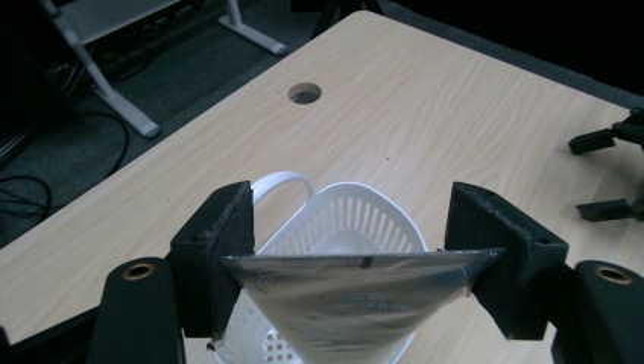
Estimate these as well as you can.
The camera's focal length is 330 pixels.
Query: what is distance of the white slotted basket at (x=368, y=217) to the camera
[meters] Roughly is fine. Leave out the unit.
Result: 0.29
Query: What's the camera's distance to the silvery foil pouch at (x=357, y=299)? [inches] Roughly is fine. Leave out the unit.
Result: 3
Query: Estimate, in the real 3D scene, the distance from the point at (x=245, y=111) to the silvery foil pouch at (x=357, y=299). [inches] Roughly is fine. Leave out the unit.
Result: 17
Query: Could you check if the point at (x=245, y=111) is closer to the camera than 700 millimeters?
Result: Yes
